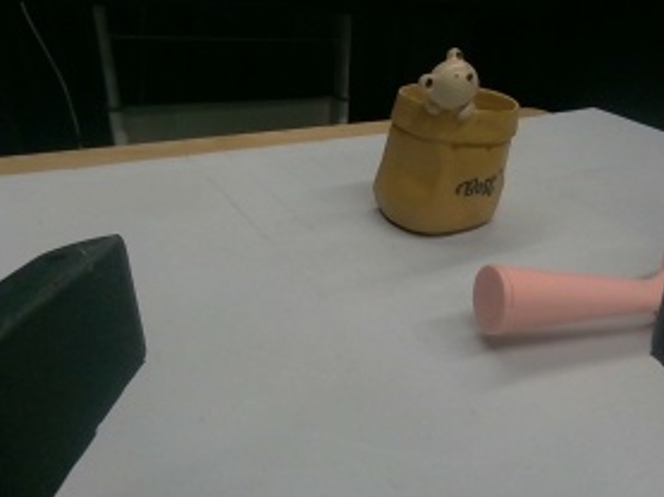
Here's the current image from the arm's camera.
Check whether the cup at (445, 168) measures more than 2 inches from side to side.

Yes

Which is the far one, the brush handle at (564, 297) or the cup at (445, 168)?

The cup

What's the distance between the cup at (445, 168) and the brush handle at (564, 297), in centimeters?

11.1 centimeters

